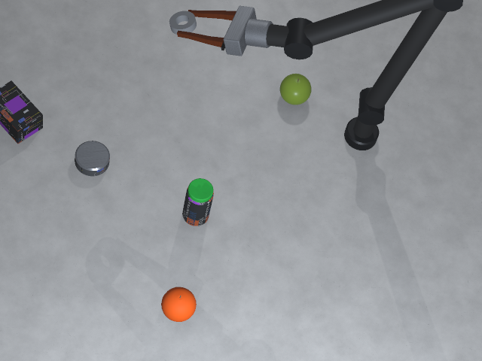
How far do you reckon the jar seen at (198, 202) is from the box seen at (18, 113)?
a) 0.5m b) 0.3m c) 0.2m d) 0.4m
a) 0.5m
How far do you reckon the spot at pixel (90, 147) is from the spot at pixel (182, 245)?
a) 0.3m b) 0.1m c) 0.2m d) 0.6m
a) 0.3m
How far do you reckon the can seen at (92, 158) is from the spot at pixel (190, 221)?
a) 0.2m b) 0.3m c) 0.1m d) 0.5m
b) 0.3m
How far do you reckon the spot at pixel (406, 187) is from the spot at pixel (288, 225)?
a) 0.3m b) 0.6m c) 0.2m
a) 0.3m
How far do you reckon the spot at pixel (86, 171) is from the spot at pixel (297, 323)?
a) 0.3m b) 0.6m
b) 0.6m
